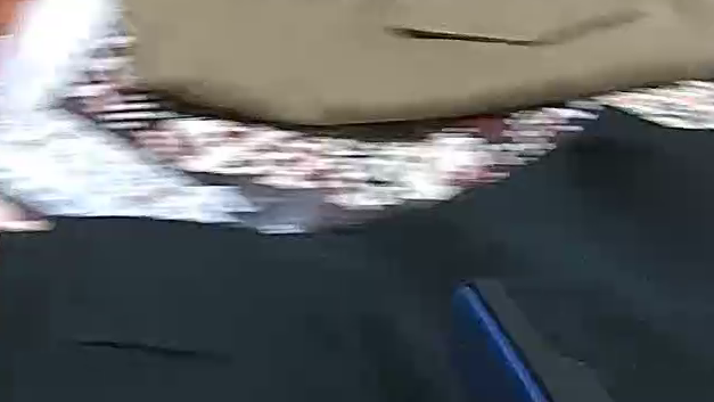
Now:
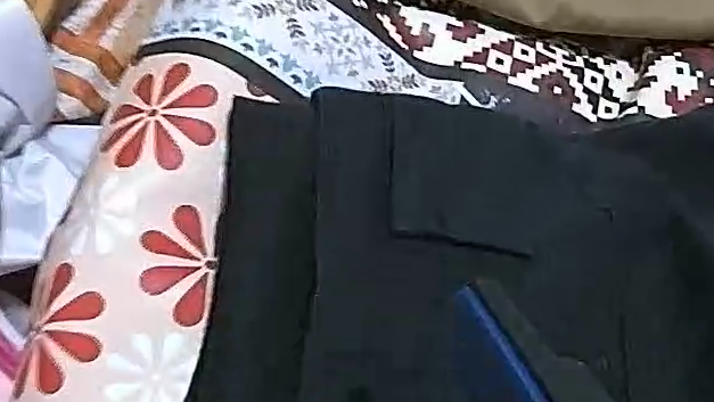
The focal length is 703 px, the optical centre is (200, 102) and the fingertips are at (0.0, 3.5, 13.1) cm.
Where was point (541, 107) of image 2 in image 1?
[305, 202]
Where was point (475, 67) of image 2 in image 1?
[242, 171]
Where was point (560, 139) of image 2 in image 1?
[278, 244]
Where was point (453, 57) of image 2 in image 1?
[220, 164]
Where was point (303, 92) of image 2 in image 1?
[53, 218]
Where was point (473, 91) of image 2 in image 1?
[232, 197]
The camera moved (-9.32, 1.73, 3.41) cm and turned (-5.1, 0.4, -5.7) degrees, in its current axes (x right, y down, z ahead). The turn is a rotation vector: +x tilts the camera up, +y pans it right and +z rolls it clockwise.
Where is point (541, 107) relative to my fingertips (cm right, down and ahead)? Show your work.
In image 1: (305, 202)
Lens distortion: too large to triangulate
Depth: about 24.6 cm
Right of the camera: about 13.0 cm
Down from the camera: about 0.2 cm
Offset = (right, down, depth) - fingertips = (13.0, 0.2, 24.6) - (0.0, 3.5, 13.1) = (13.0, -3.3, 11.5) cm
If I closed now, would that point be between the fingertips? no
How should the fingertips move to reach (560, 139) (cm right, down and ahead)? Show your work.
In image 1: (278, 244)
Lens distortion: too large to triangulate
Depth: about 20.2 cm
Right of the camera: about 11.4 cm
Down from the camera: about 1.2 cm
Offset = (right, down, depth) - fingertips = (11.4, 1.2, 20.2) - (0.0, 3.5, 13.1) = (11.4, -2.3, 7.1) cm
If I closed now, would that point be between the fingertips? no
